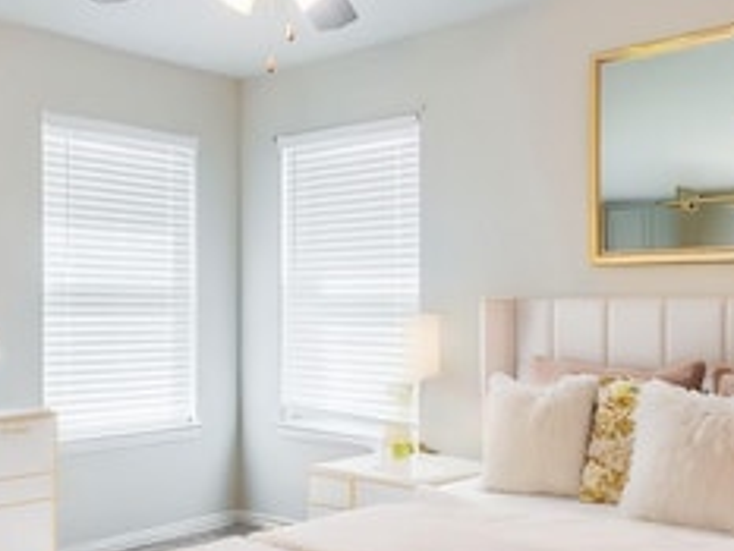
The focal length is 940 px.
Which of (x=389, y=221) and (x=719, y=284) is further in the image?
(x=389, y=221)

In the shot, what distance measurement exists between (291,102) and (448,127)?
1017 mm

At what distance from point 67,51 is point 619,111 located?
2.49 m

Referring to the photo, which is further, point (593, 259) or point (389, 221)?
point (389, 221)

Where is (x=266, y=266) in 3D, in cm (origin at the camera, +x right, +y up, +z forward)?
(-57, 5, 504)

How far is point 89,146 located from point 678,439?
303 cm

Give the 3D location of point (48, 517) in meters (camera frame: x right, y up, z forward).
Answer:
(-1.35, -1.02, 3.78)

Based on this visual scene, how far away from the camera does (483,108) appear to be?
4.18 m

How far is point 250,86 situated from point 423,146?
1257mm

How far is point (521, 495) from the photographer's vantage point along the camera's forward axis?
3.19 metres

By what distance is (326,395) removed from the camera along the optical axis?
189 inches

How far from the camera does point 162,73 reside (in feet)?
15.7

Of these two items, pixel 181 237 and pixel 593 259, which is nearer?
pixel 593 259

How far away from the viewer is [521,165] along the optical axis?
4061 mm

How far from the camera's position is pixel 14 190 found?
414 centimetres

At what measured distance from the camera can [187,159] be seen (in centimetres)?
491

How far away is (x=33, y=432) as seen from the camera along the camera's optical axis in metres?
3.73

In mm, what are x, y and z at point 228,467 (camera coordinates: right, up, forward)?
(-784, -1064, 5079)

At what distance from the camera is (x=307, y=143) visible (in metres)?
4.85

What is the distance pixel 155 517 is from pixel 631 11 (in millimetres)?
3215

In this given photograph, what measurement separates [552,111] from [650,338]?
1026 mm
